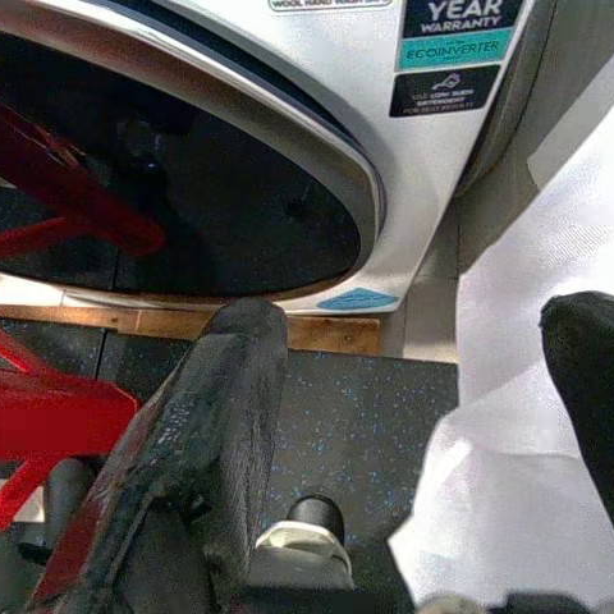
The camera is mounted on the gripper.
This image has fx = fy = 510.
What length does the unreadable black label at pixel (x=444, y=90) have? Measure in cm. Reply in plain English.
A ruler laid along the unreadable black label at pixel (x=444, y=90) would read about 4.6 centimeters.
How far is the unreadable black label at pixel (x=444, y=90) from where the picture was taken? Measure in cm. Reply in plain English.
The distance from the camera to the unreadable black label at pixel (x=444, y=90) is 23.0 centimeters.
